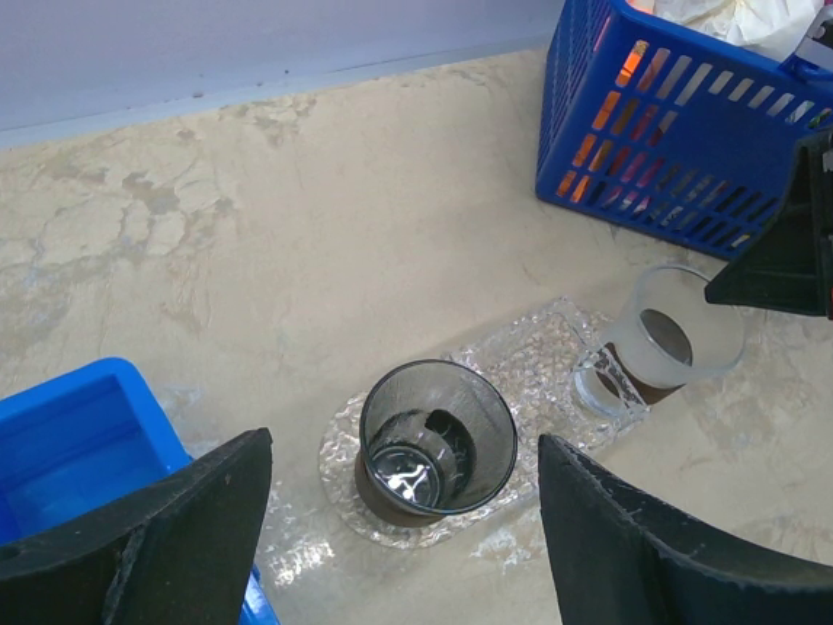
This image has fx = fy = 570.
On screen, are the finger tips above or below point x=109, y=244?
below

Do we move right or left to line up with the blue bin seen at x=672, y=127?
right

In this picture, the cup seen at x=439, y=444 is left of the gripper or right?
right

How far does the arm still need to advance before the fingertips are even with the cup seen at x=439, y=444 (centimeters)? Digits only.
11.3

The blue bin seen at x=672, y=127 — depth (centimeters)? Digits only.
43.6

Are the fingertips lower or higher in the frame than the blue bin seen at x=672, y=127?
lower

